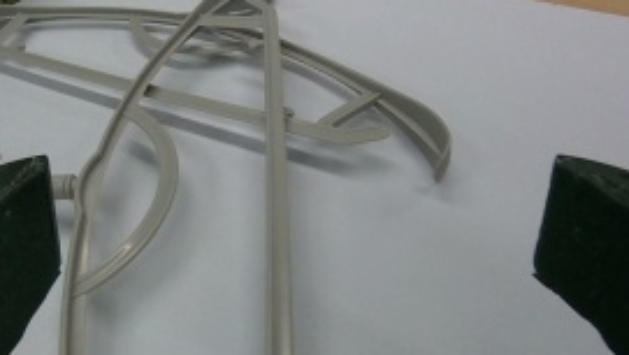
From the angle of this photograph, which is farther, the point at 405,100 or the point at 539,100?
the point at 539,100

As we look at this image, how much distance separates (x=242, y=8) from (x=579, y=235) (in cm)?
35.2

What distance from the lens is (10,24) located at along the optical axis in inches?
15.10

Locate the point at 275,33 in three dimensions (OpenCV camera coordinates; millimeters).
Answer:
(-27, -96, 330)

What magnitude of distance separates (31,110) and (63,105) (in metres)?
0.02

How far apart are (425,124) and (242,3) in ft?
0.64

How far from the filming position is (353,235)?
0.834 ft

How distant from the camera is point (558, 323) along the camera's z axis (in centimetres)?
22.3

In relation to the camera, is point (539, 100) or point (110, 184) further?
point (539, 100)

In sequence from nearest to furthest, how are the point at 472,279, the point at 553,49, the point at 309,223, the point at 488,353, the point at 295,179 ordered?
1. the point at 488,353
2. the point at 472,279
3. the point at 309,223
4. the point at 295,179
5. the point at 553,49

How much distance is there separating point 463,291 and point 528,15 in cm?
25.3

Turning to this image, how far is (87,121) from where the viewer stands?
31.5 centimetres

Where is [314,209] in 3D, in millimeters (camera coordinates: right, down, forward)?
(-1, 16, 265)

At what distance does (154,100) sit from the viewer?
32.9 cm

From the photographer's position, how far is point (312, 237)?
253mm

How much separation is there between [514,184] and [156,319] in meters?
0.19

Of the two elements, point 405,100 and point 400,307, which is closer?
point 400,307

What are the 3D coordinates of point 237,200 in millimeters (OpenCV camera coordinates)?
(-42, 12, 270)

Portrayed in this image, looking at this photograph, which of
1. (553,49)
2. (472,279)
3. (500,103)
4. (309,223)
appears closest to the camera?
(472,279)

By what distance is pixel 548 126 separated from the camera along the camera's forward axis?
12.10 inches

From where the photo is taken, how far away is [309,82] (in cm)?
34.2

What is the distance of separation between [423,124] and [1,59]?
327 mm

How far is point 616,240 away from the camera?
8.3 cm
